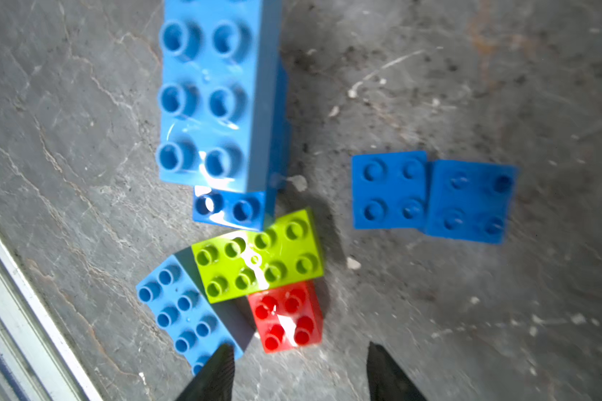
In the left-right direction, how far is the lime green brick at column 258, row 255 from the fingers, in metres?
Left 0.024 metres
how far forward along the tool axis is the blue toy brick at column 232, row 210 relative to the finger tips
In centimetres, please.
2.4 centimetres
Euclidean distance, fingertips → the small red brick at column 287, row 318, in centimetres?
3.1 centimetres
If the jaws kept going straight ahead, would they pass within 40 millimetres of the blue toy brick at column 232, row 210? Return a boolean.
False
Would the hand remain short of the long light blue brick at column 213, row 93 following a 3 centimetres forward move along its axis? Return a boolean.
False
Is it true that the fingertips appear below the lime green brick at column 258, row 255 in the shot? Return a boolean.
True
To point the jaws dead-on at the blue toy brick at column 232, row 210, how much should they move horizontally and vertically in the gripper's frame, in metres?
Left 0.029 metres / up 0.048 metres
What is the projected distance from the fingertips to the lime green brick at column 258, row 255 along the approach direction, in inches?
1.5 inches
